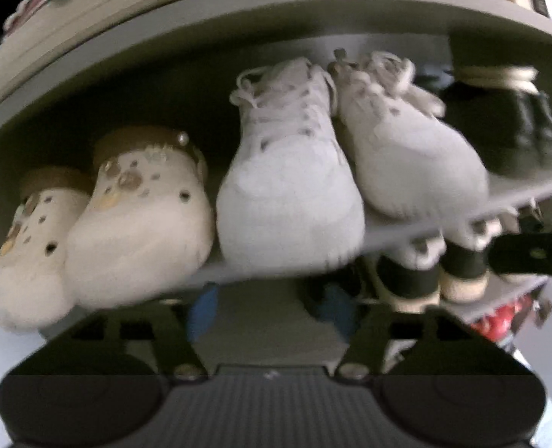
> What is the true 3D distance from the spot at pixel (143, 317) to the spot at pixel (377, 364) (centimetres)? Roughly is fine.
8
> How far is the spot at pixel (85, 407) from where the picture was taken (centimetres)? Roughly is fine.
4
> Based on this photo, what's the distance between the spot at pixel (85, 407) and the spot at pixel (276, 380) (centimetres)? Roughly is fine.
4
> Estimate how far the spot at pixel (417, 364) lies from the spot at pixel (163, 409) in the physical scene. Answer in centimetres. Roughly is fine.
6
> Give the depth of the spot at pixel (417, 364) relative to the camera. Answer in centimetres. Roughly is fine.
6
